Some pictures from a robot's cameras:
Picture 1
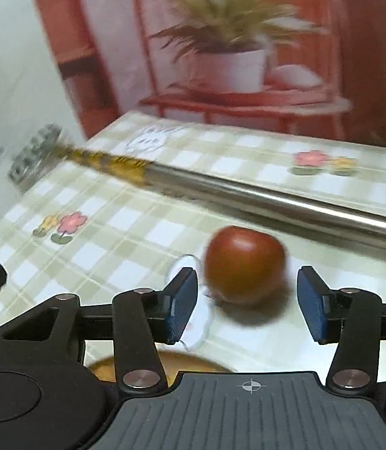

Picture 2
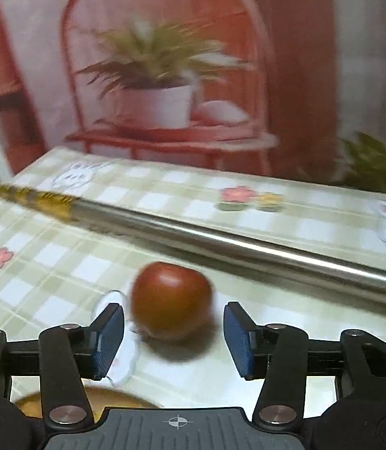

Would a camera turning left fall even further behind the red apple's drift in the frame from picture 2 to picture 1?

yes

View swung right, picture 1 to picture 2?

yes

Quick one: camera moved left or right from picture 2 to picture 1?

left

